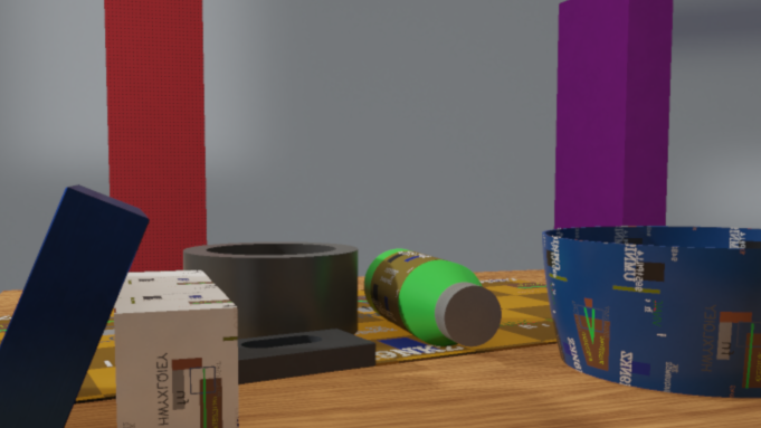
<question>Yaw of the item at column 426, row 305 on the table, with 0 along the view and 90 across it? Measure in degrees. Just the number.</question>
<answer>17</answer>
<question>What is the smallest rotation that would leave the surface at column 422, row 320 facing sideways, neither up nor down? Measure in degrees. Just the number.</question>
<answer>17</answer>
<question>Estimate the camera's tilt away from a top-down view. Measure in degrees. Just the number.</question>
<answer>87</answer>
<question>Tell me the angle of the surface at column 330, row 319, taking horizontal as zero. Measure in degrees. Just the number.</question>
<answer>90</answer>
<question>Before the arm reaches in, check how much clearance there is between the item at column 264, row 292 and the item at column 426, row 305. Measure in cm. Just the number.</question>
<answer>0.8</answer>
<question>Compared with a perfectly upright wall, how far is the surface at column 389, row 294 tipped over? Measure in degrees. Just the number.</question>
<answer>5</answer>
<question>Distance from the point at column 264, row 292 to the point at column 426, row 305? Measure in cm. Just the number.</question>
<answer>8.5</answer>
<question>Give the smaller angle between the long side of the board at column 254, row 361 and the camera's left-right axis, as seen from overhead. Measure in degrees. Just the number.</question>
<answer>31</answer>
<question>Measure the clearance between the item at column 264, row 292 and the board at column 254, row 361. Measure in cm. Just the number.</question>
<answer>1.7</answer>
